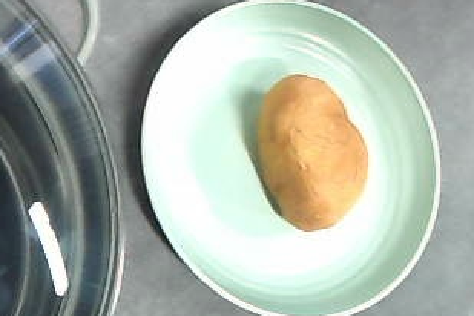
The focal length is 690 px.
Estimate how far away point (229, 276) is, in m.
0.429
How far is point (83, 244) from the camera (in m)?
0.277
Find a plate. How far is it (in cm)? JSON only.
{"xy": [286, 273], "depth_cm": 44.2}
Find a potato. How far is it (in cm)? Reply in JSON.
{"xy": [312, 152], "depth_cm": 42.0}
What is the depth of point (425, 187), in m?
0.473
